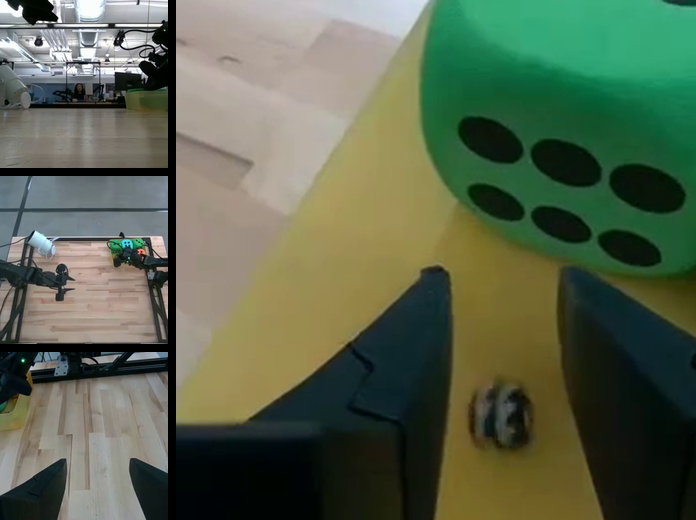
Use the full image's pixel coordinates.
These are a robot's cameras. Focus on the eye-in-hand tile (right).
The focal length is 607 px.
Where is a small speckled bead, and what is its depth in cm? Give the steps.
Location: (500, 413)
Edges: (497, 449), (503, 381)
Span in the image = √((503 − 497)² + (449 − 381)²) = 68 px
True span ≈ 1.8 cm
Distance from the camera = focal length × true span / span in the image = 607 × 1.8 / 68 = 16.1 cm
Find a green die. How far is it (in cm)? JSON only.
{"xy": [613, 74], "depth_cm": 12.1}
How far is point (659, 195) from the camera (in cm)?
13.4
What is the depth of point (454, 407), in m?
0.17
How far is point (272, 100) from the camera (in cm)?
23.5
